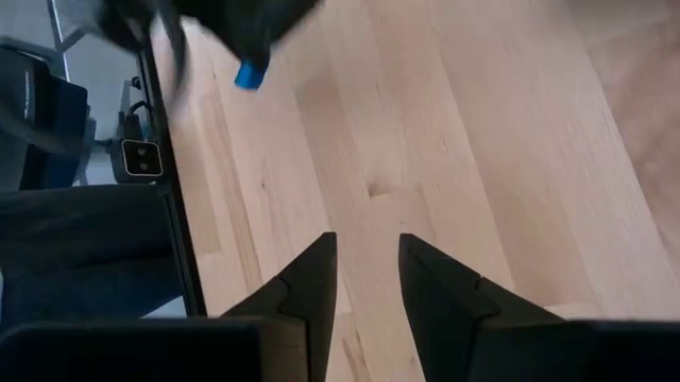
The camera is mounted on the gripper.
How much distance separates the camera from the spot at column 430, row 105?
0.290 m
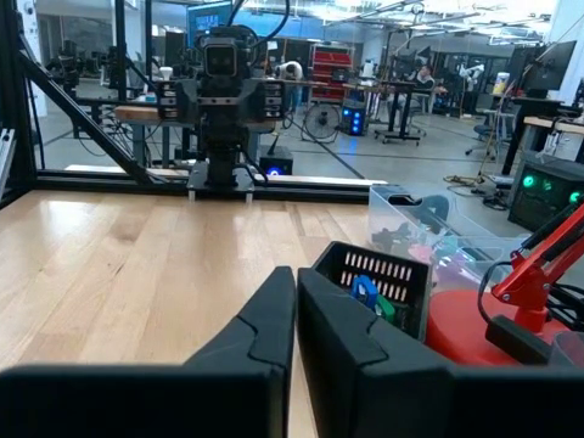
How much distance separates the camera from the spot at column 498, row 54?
4.537 m
